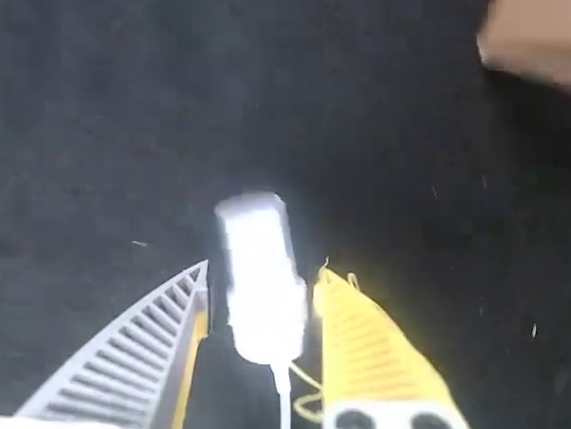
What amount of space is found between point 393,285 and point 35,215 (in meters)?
0.12

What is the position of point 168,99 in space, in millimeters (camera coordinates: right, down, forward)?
(-34, -34, 136)

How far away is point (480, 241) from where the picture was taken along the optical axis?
6.15 inches

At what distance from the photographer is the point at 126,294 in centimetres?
15.4

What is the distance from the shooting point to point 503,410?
17.6cm

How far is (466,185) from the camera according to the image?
0.494 feet

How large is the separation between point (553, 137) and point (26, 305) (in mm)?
177

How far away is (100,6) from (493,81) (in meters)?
0.12

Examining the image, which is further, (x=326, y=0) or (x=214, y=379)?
(x=214, y=379)

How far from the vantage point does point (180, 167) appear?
14.2 cm

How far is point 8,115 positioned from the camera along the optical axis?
5.30 inches

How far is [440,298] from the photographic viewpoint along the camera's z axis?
161 millimetres

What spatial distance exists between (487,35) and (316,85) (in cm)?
5.1

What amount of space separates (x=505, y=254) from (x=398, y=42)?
0.08 metres

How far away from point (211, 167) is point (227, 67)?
0.099 feet

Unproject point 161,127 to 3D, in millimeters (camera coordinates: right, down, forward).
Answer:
(-37, -26, 138)

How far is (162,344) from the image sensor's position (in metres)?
0.10

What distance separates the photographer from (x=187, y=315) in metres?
0.11

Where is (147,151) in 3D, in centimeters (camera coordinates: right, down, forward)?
(-4.2, -1.9, 14.0)
